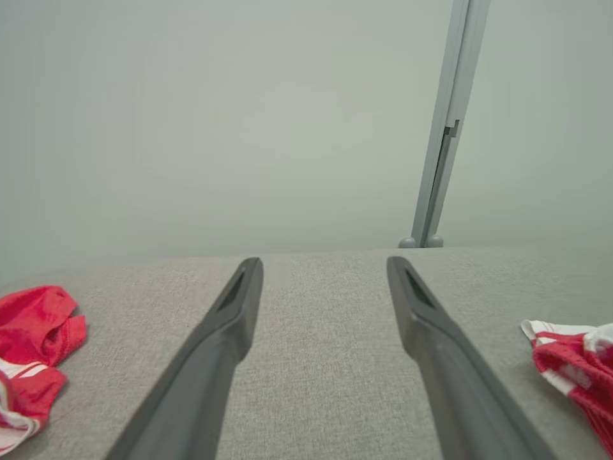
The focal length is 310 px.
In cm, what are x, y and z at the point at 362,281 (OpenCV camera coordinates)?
(6.1, 5.7, 33.7)

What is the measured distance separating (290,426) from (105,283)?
274 millimetres

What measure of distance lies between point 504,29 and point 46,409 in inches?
31.41

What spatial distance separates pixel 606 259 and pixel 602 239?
51.7cm

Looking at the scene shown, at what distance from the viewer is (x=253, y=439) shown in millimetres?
184

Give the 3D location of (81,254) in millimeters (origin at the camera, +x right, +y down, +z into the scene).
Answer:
(-478, 53, 689)

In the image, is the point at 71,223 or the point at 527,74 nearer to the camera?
the point at 527,74

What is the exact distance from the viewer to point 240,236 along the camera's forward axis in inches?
27.34

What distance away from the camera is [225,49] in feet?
1.79

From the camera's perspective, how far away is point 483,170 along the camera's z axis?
66.6 centimetres

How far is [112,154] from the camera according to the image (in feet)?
1.99

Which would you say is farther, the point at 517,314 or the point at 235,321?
the point at 517,314

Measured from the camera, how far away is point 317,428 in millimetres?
189

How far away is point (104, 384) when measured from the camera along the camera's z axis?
0.23 m

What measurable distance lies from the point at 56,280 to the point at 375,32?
0.59m

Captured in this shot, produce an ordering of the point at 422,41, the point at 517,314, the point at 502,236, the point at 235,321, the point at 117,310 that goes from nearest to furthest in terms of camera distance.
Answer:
the point at 235,321 → the point at 517,314 → the point at 117,310 → the point at 422,41 → the point at 502,236

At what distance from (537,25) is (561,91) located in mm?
142

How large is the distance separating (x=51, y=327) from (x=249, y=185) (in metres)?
0.44

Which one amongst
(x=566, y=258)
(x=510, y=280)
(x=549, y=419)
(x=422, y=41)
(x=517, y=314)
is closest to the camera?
(x=549, y=419)

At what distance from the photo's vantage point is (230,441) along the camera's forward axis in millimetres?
184

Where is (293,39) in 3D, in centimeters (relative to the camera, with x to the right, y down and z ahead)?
(-2.2, -32.1, 54.2)

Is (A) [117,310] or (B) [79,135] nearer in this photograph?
(A) [117,310]

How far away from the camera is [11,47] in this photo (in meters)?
0.52
